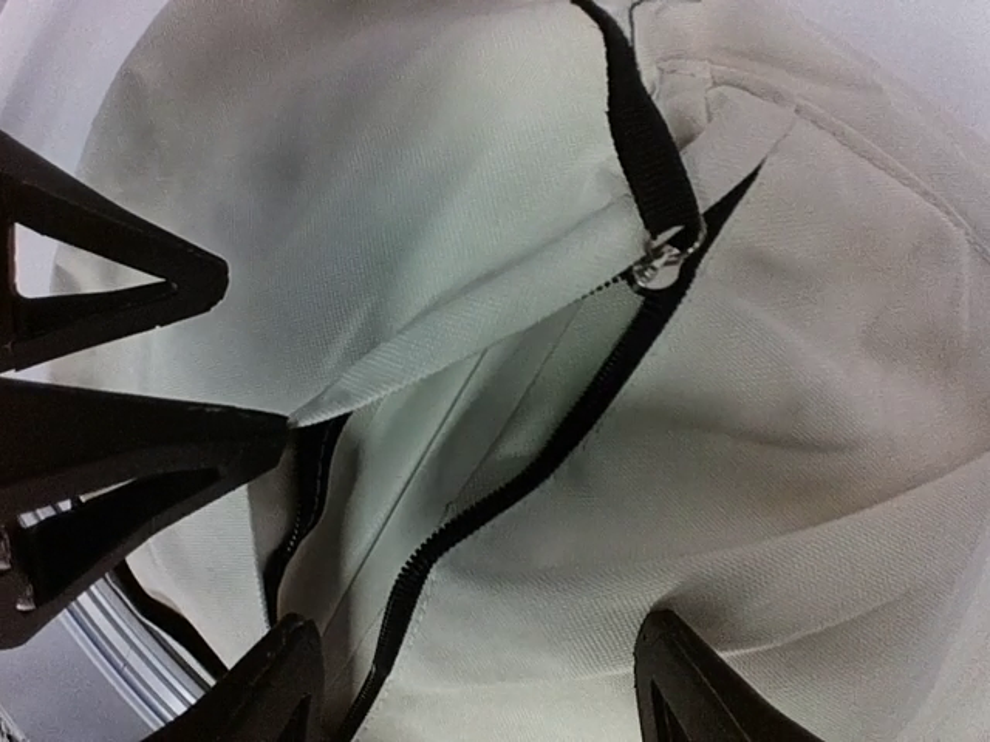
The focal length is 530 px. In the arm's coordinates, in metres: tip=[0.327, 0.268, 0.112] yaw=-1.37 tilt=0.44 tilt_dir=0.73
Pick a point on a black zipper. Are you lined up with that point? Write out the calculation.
Black zipper: pixel (658, 308)
Spot straight below the gripper: (509, 605)
Offset right in the picture ≈ 0.029 m
Offset up in the picture ≈ 0.063 m
Picture right, in the arm's axes = (cos(yaw), sin(yaw)) = (cos(-1.37), sin(-1.37)) = (0.199, -0.980)
Picture up, in the arm's axes = (-sin(yaw), cos(yaw)) = (0.980, 0.199)
Move = offset right × picture right + offset up × picture up = 0.029 × (0.199, -0.980) + 0.063 × (0.980, 0.199) = (0.068, -0.016) m
Goal = tip + move = (0.327, 0.268) + (0.068, -0.016) = (0.395, 0.252) m
Distance to move = √(0.068² + (-0.016)²) = 0.070 m
Lined up (within 0.02 m)? 0.070 ≥ 0.02, so no
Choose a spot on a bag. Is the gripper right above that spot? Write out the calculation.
Bag: pixel (610, 362)
Spot straight below the gripper: (509, 605)
Offset right in the picture ≈ 0.019 m
Offset up in the picture ≈ 0.052 m
Picture right, in the arm's axes = (cos(yaw), sin(yaw)) = (cos(-1.37), sin(-1.37)) = (0.199, -0.980)
Picture up, in the arm's axes = (-sin(yaw), cos(yaw)) = (0.980, 0.199)
Move = offset right × picture right + offset up × picture up = 0.019 × (0.199, -0.980) + 0.052 × (0.980, 0.199) = (0.055, -0.008) m
Goal = tip + move = (0.327, 0.268) + (0.055, -0.008) = (0.382, 0.260) m
Distance to move = √(0.055² + (-0.008)²) = 0.056 m
Lined up (within 0.02 m)? 0.056 ≥ 0.02, so no
